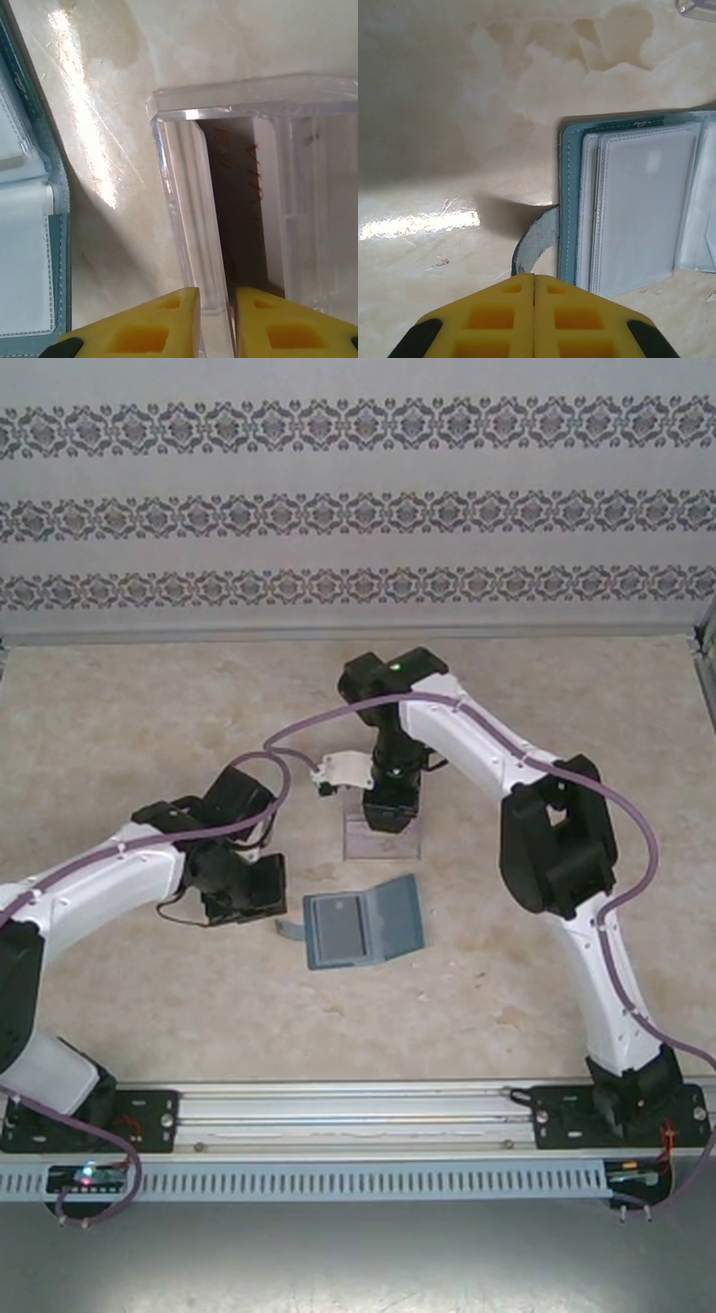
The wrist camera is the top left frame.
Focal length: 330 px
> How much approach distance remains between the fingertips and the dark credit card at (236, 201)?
Estimated 2.5 cm.
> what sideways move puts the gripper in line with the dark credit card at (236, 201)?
Just about 0.6 cm to the right.
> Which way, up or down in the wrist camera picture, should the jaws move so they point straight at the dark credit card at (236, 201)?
I'd say up.
